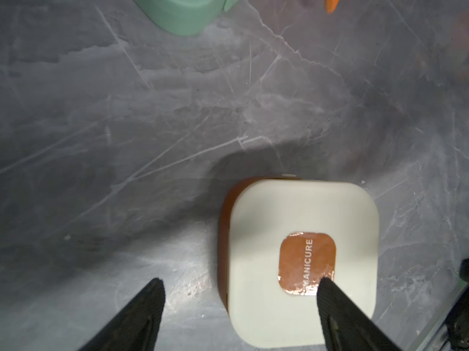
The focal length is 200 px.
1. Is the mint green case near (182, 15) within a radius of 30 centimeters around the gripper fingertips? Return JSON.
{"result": true}
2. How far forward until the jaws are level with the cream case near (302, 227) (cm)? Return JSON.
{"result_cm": 3.3}
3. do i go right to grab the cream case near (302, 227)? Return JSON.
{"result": true}
